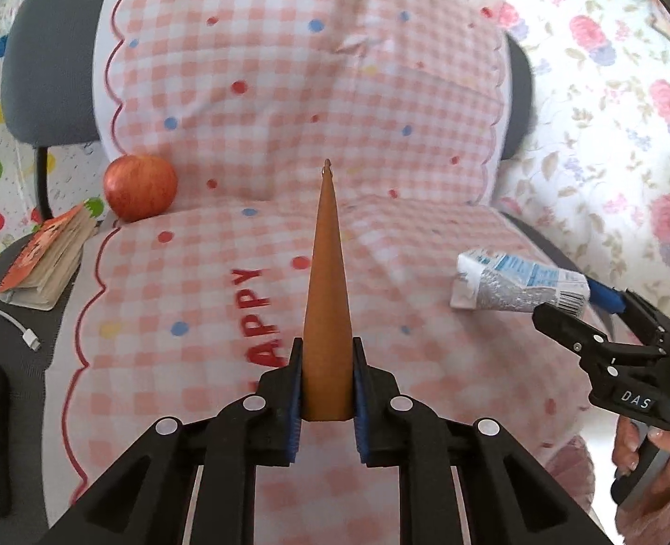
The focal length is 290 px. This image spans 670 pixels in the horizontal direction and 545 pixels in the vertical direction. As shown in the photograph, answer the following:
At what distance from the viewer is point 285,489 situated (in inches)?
4.16

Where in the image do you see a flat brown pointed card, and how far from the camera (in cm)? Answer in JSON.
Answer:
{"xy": [327, 295], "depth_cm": 11.5}

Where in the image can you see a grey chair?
(38, 98)

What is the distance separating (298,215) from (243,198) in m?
0.077

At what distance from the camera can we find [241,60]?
0.209 m

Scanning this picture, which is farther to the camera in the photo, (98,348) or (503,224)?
(503,224)

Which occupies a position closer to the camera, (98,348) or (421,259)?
(98,348)

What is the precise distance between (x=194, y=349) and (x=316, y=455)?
0.302ft

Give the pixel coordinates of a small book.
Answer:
[45, 260]

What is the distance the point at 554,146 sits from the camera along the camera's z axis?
1.666 ft

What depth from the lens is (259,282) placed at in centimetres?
20.1

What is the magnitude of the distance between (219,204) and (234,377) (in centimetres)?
20.5

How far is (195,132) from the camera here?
0.811 ft

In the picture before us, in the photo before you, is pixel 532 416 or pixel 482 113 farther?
pixel 482 113

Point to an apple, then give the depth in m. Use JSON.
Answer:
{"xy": [141, 187], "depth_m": 0.215}

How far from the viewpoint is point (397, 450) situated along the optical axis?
62 mm

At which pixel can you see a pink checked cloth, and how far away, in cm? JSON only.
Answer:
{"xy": [211, 313], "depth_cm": 17.3}

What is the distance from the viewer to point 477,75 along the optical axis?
0.326 metres

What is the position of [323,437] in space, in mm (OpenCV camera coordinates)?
(-5, 83, 128)

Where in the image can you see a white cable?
(30, 338)

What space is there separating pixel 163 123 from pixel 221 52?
92 millimetres

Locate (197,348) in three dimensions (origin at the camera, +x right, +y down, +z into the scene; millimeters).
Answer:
(-81, 45, 153)

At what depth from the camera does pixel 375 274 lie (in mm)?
238
